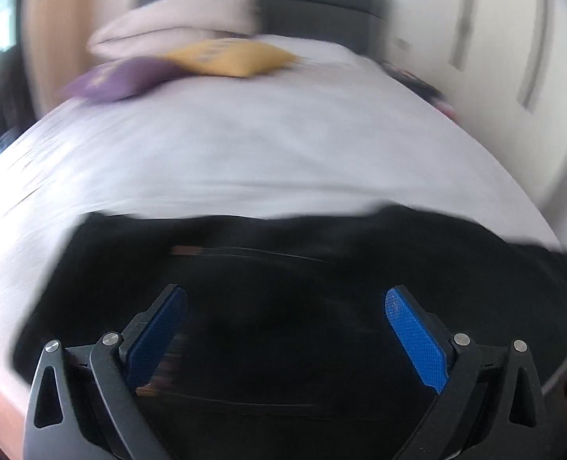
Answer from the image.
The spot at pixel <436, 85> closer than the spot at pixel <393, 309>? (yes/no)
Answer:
No
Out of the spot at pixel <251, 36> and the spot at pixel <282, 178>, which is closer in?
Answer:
spot at pixel <282, 178>
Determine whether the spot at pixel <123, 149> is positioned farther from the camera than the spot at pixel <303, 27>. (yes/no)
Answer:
No
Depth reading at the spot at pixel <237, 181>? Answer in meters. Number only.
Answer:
0.319
